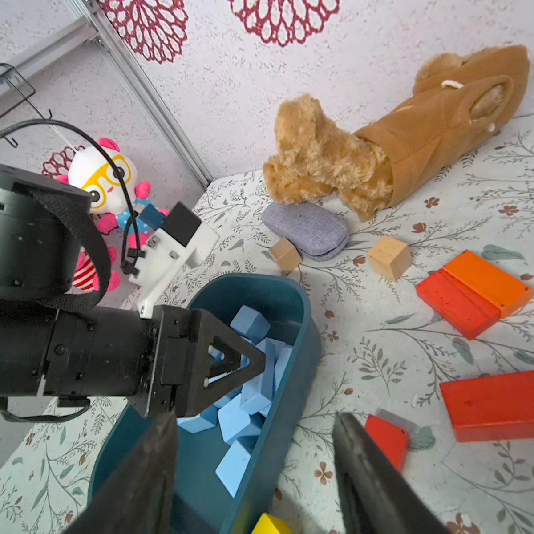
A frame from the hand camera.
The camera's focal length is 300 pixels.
**Operator question: is the blue block at (239, 425) on the right of the gripper? Write 1 for yes and 0 for no.**
0

**How far should the hand move laterally to line up with the teddy at (373, 163) in cm?**
right by 12.4 centimeters

**Identify whether the end effector should move up or down in the wrist image to point at the teddy at (373, 163).**
up

**Please tell me the depth of the blue block at (239, 425) as seen from the camera. (Unit: cm)**
26.8 centimeters

